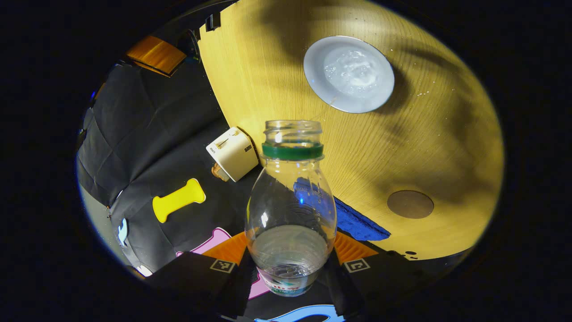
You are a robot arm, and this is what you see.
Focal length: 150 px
The surface at <166, 185> lies at roughly 38.4 cm from the camera.
The camera sees the surface at <199, 140> at a depth of 48.9 cm.
Given the surface at <261, 188> and the surface at <279, 56>, the farther one from the lens is the surface at <279, 56>.
